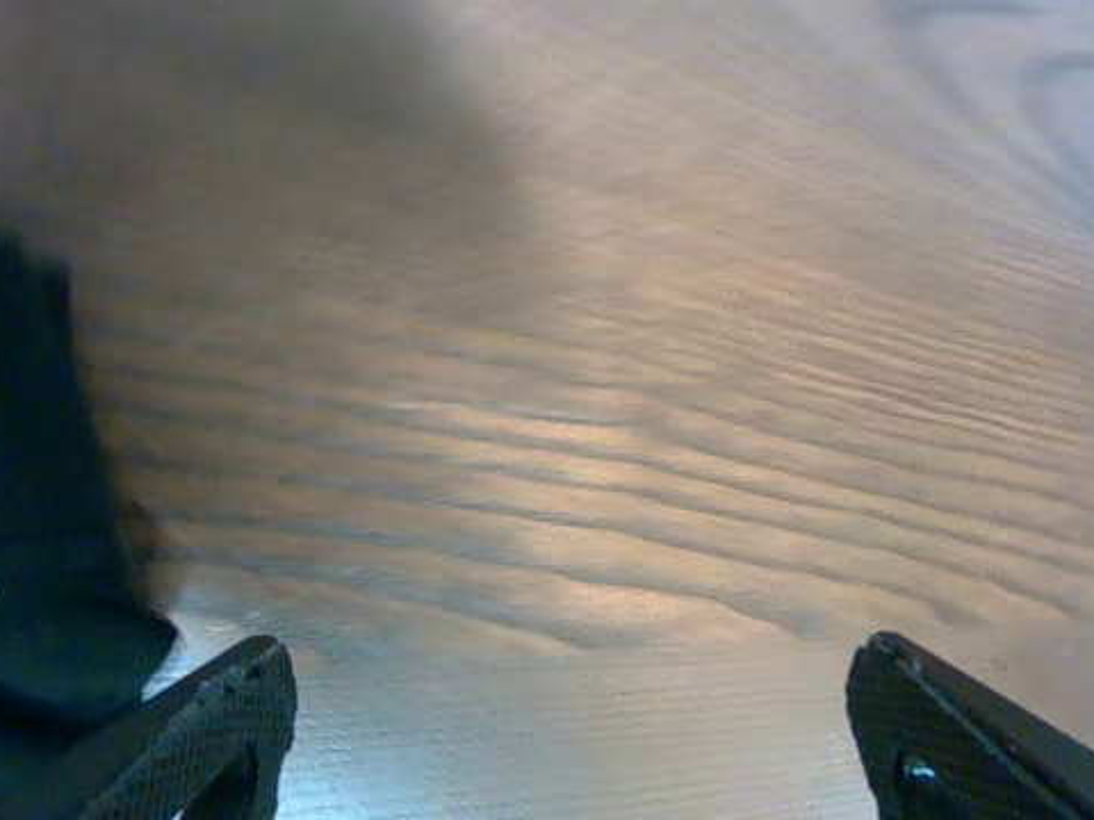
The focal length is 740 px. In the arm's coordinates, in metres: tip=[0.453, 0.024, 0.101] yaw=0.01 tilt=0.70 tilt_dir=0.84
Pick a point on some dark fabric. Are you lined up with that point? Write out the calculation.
Dark fabric: at (5, 645)
Going straight down, the gripper lands at: (357, 552)
Error right in the picture ~ -0.071 m
Error up in the picture ~ -0.008 m
Picture right, in the arm's axes = (cos(yaw), sin(yaw)) = (cos(0.01), sin(0.01)) = (1.000, 0.010)
Picture up, in the arm's axes = (-sin(yaw), cos(yaw)) = (-0.010, 1.000)
Move = error right * picture right + error up * picture up = -0.071 * (1.000, 0.010) + (-0.008) * (-0.010, 1.000) = (-0.071, -0.009) m
Goal = tip + move = (0.453, 0.024) + (-0.071, -0.009) = (0.382, 0.015) m
Length of the move = sqrt((-0.071)**2 + (-0.009)**2) = 0.072 m
Lined up (within 0.02 m)? 0.072 >= 0.02, so no
